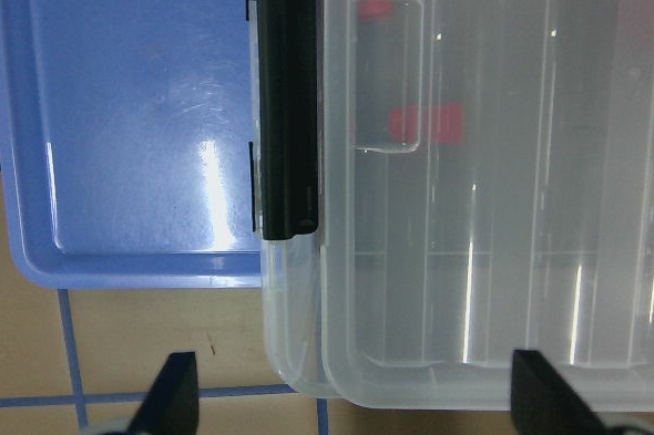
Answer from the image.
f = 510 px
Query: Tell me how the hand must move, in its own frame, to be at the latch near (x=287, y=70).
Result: Left: 29mm, up: 100mm, forward: 131mm
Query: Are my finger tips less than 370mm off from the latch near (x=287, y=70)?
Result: Yes
